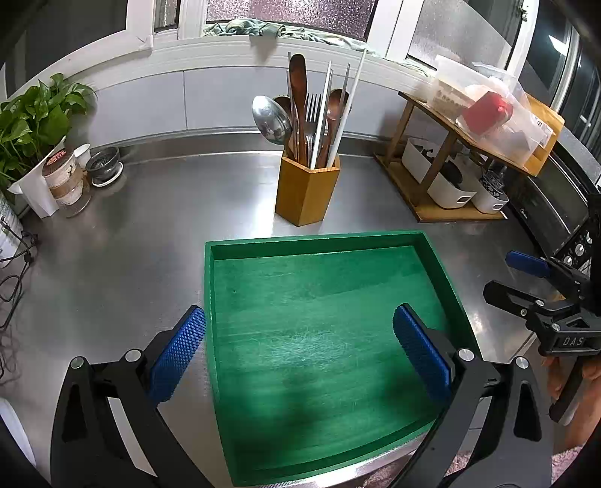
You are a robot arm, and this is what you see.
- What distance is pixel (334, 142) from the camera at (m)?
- 0.290 m.
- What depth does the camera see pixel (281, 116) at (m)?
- 0.245 m from the camera.
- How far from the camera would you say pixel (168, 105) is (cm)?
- The depth is 33.9 cm.
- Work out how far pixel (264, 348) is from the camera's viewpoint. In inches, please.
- That's 8.7 in.
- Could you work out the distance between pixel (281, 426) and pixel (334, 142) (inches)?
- I get 13.4 in.
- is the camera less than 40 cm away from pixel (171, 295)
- Yes.
